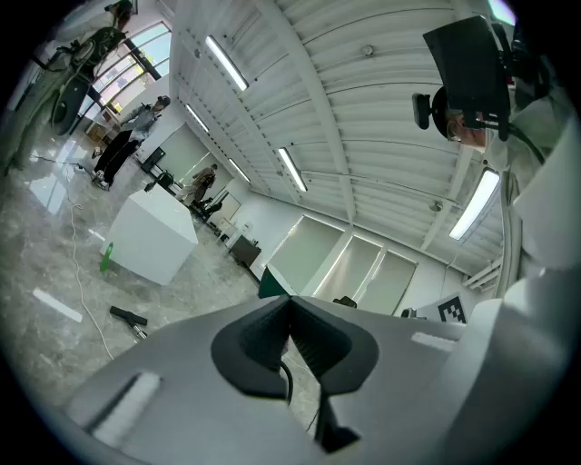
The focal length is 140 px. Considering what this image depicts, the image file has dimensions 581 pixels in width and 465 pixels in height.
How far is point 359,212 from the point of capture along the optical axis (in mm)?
2967

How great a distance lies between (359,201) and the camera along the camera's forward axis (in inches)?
104.49

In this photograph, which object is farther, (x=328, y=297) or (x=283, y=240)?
(x=283, y=240)

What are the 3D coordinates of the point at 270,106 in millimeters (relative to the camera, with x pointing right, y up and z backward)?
(-349, 2281, -1987)

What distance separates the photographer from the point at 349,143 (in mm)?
1745

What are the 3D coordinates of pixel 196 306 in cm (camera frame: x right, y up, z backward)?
(-95.3, -78.1, -114.7)

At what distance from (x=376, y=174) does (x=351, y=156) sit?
49.0 centimetres

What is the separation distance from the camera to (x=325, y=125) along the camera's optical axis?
5.159 ft

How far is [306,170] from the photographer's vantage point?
117.36 inches

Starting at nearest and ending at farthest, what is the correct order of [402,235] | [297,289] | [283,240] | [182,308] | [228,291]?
[182,308] < [228,291] < [402,235] < [297,289] < [283,240]

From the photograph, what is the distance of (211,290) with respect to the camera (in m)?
1.64

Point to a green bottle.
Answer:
(107, 255)

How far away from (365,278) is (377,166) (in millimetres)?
2224

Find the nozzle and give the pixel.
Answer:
(128, 317)

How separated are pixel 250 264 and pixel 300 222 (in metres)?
2.01

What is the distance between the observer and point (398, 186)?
1699 mm

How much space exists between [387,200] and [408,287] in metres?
1.81

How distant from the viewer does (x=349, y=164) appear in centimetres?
209.8

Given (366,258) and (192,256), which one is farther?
(366,258)
